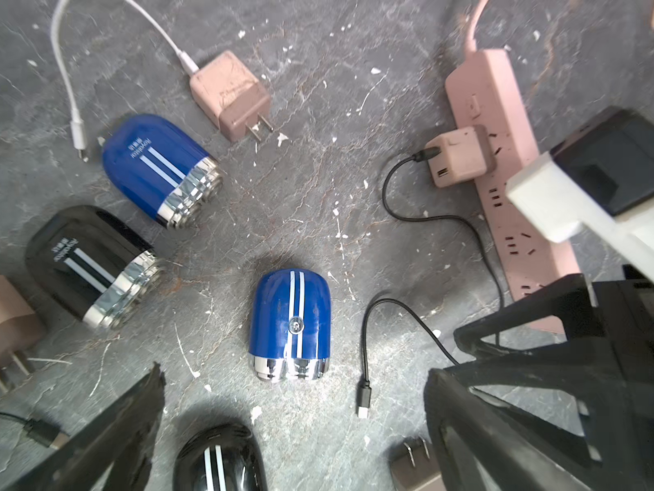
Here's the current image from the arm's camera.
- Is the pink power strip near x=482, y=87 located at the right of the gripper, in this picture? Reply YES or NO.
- YES
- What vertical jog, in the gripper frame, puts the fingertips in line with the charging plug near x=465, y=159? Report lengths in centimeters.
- Up: 3.8 centimeters
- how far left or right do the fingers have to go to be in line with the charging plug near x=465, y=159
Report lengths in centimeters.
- Right: 14.2 centimeters
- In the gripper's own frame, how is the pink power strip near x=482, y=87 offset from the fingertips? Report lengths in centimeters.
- Right: 16.1 centimeters, up: 8.7 centimeters, forward: 19.9 centimeters
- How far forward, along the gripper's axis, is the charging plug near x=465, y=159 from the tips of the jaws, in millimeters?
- 165 millimeters
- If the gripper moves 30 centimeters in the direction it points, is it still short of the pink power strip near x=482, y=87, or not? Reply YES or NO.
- NO
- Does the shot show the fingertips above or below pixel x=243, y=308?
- Below
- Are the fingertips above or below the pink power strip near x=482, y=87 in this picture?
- Below
